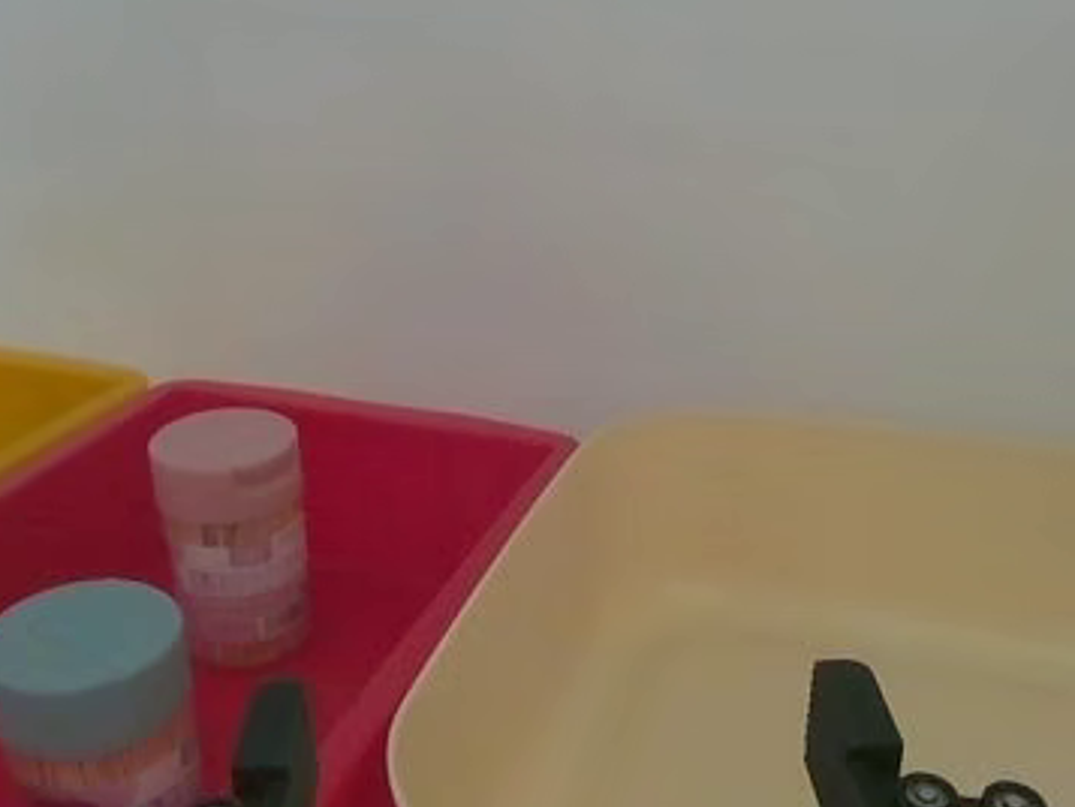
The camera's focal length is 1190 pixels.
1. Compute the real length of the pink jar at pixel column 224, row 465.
Roughly 8.9 centimeters.
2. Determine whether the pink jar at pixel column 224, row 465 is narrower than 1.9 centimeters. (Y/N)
N.
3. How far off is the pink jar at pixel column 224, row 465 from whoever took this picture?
Roughly 38.4 centimeters.
